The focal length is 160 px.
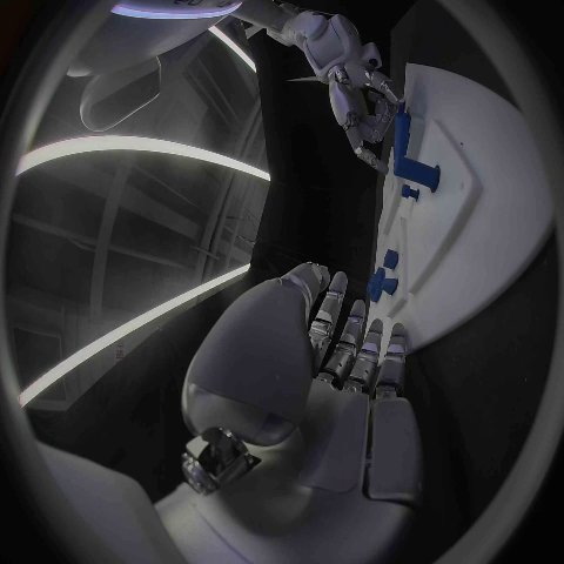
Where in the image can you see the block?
(402,133)

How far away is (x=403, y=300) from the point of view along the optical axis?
5.39 inches
